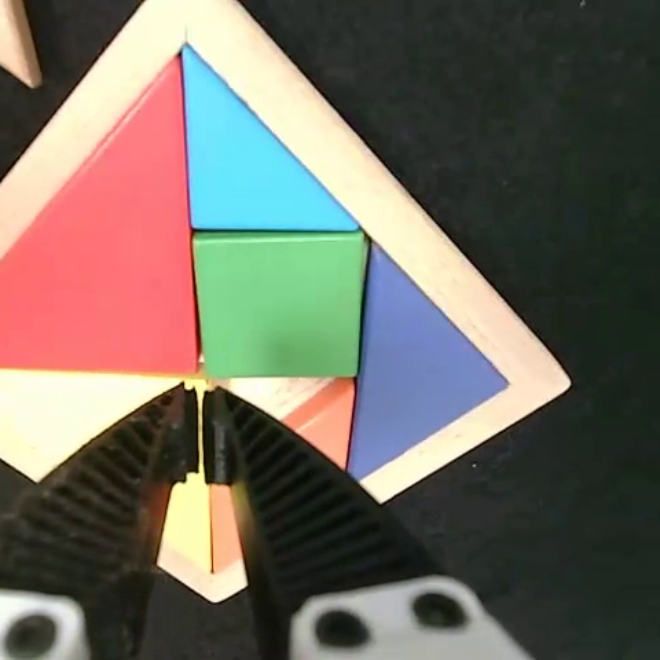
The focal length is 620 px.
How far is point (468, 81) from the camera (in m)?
0.123
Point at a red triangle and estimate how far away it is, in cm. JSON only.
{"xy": [90, 294], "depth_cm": 14.3}
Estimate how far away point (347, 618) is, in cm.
7.7
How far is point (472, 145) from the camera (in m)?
0.129
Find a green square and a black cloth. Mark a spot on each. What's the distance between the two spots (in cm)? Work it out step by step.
Green square: at (279, 294), depth: about 14.0 cm
Black cloth: at (530, 117), depth: about 12.6 cm
Gap in the image plane: about 6.0 cm
Depth gap = 14.0 - 12.6 = 1.4 cm
Straight-line distance = sqrt(gap in the image plane^2 + depth gap^2) = sqrt(6.0^2 + 1.4^2) = 6.2 cm
